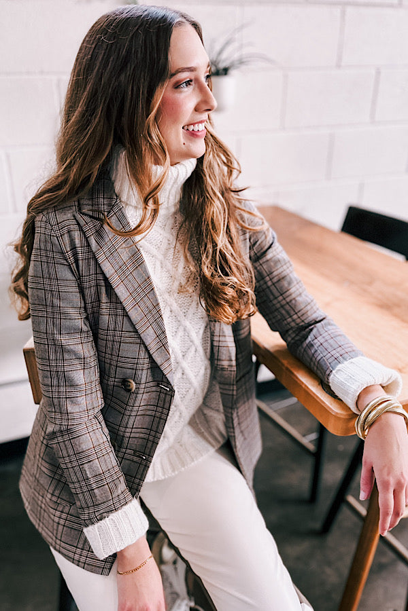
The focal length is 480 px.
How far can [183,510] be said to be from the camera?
89 cm

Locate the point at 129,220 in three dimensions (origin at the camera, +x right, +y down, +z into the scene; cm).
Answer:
(-12, -14, 81)

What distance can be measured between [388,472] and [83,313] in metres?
0.54

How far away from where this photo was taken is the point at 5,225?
5.04ft

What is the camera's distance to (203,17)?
5.07 feet

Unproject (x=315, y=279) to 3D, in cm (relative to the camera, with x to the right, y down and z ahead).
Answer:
(29, -7, 126)

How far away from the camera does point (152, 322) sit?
0.80 m

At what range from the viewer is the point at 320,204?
6.70ft

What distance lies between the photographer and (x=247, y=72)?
5.52 feet

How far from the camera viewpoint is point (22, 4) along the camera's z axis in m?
1.33

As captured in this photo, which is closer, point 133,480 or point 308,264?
point 133,480

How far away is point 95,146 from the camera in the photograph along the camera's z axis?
744 mm

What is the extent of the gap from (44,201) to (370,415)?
624 mm

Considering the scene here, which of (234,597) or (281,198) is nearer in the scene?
(234,597)

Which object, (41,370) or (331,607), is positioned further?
(331,607)

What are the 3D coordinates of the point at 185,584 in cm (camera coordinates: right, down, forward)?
(-4, 69, 119)

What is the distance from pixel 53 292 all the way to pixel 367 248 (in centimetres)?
104

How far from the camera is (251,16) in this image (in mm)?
1598

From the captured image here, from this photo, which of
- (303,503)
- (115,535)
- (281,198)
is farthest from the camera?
(281,198)

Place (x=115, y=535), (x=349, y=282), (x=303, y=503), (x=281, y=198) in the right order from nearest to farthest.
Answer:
(x=115, y=535) < (x=349, y=282) < (x=303, y=503) < (x=281, y=198)

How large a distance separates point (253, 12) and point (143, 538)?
159 cm

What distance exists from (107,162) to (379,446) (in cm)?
63

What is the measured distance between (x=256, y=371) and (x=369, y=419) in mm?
761
